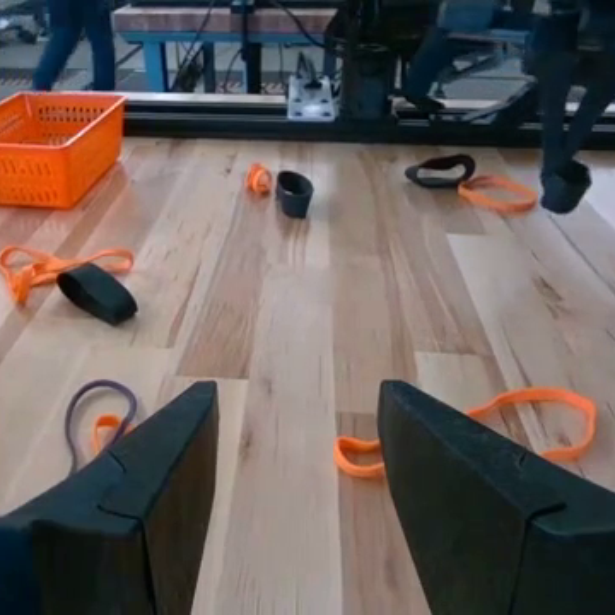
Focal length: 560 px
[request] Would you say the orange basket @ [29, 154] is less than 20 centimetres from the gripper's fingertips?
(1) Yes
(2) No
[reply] (2) No
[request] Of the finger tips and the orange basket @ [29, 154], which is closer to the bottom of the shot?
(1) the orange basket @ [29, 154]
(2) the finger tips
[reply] (2) the finger tips
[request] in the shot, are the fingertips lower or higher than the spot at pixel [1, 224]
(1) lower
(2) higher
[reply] (1) lower
